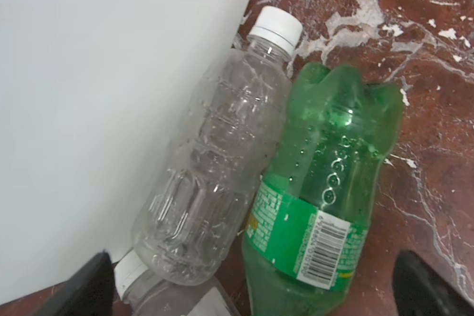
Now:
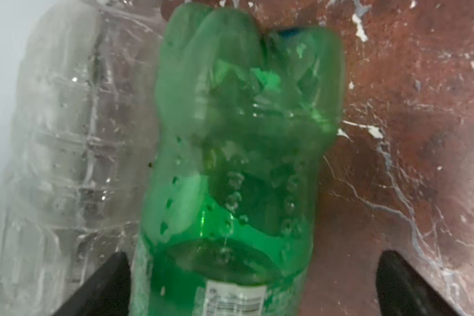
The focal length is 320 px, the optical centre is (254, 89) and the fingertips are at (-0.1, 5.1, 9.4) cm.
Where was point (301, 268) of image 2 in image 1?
[367, 227]
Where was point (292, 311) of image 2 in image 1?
[357, 257]
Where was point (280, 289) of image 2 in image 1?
[356, 231]
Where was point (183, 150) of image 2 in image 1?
[308, 137]
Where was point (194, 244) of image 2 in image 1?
[311, 189]
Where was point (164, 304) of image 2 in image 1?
[286, 226]
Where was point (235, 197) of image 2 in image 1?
[339, 166]
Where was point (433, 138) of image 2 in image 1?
[449, 171]
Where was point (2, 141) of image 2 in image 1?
[169, 124]
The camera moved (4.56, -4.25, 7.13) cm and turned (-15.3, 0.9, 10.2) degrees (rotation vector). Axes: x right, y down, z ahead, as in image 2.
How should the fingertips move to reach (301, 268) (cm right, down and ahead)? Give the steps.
Match in image 1: (367, 227)
Lens distortion: small
Without the rotation = (367, 227) rotated by (15.3, -0.9, -10.2) degrees = (368, 114)
Shift in y = 114 - 268 = -154 px
Pixels from centre = 114 - 89 = 25 px
Depth = (focal length * move down - pixels from centre * move ahead) / shift = (320 * (-4.25) - 25 * 7.13) / (-154) = (-1360 - 178.25) / (-154) = -1538.25 / (-154) = 10.0 cm
Right of the camera ≈ 1.5 cm
Down from the camera ≈ 5.2 cm
Offset = (right, down, depth) - fingertips = (1.5, 5.2, 10.0) - (-0.1, 5.1, 9.4) = (1.6, 0.1, 0.6) cm
If I closed now, would that point be between the fingertips? yes
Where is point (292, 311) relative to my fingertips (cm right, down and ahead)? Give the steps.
Match in image 1: (357, 257)
Lens distortion: small
Without the rotation = (357, 257) rotated by (15.3, -0.9, -10.2) degrees = (361, 141)
Shift in y = 141 - 311 = -170 px
Pixels from centre = 141 - 89 = 52 px
Depth = (focal length * move down - pixels from centre * move ahead) / shift = (320 * (-4.25) - 52 * 7.13) / (-170) = (-1360 - 370.76) / (-170) = -1730.76 / (-170) = 10.2 cm
Right of the camera ≈ 1.2 cm
Down from the camera ≈ 6.6 cm
Offset = (right, down, depth) - fingertips = (1.2, 6.6, 10.2) - (-0.1, 5.1, 9.4) = (1.3, 1.5, 0.8) cm
If I closed now, would that point be between the fingertips? maybe
